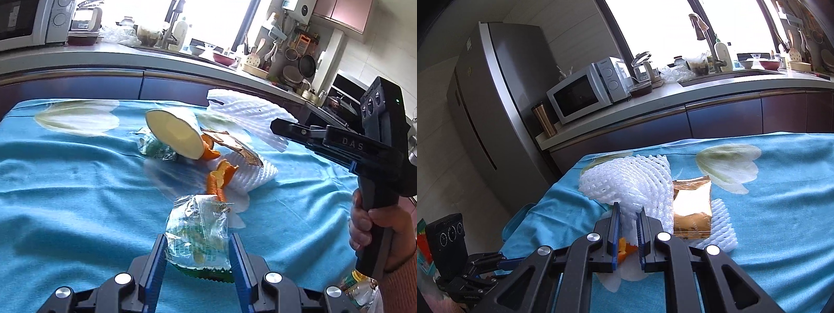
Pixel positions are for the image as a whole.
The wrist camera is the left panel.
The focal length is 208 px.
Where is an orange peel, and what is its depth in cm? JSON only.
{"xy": [220, 179], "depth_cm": 25.2}
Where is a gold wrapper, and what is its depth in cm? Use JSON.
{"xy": [235, 145], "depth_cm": 29.9}
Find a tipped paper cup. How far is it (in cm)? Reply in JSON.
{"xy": [174, 133], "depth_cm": 25.8}
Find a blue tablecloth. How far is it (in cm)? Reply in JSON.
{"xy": [27, 222], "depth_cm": 12.9}
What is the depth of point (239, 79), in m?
0.861
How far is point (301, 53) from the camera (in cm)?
157.3
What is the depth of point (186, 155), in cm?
27.2
